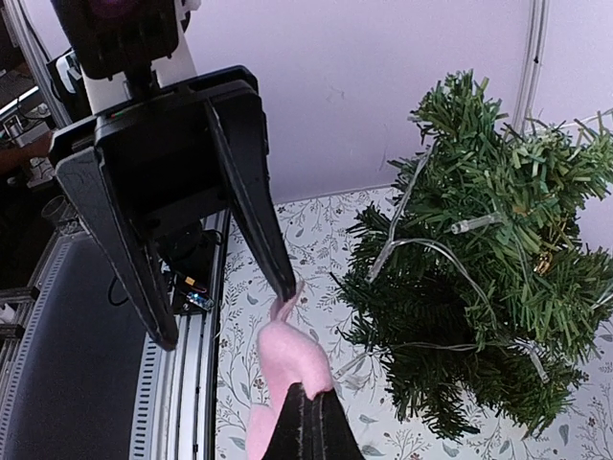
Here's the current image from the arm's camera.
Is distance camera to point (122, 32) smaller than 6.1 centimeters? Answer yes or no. No
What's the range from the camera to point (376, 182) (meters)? 0.773 meters
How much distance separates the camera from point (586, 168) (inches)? 4.7 inches
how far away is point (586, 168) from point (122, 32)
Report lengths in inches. 8.0 inches
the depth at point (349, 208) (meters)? 0.674 meters
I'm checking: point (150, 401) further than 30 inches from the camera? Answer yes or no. No
